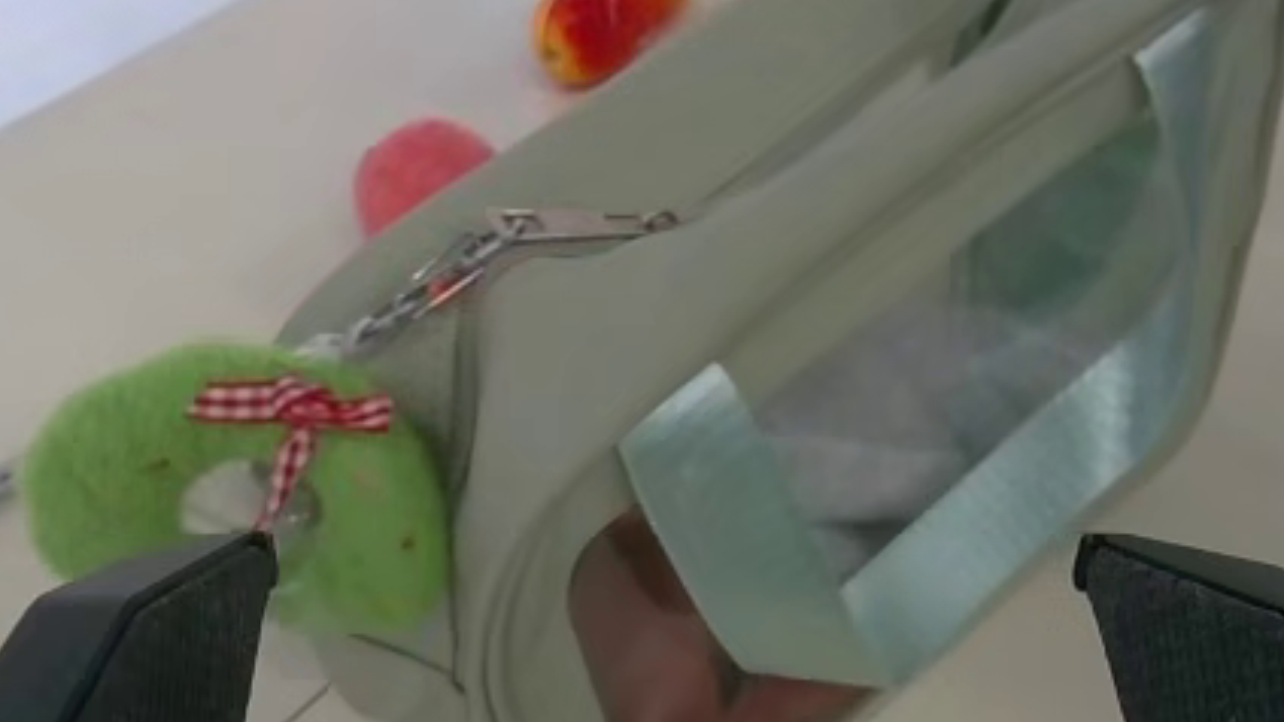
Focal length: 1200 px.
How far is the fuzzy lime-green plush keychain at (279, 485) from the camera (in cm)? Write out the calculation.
Actual span: about 6.7 cm
Opposite edges: (41, 433), (447, 523)
Apparent span = sqrt((447 - 41)^2 + (523 - 433)^2) = 416 px
Distance from the camera = focal length * actual span / apparent span = 1200 * 6.7 / 416 = 19.3 cm
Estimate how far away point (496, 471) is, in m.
0.192
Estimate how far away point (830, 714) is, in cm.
28.9
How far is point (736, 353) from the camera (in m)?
0.201
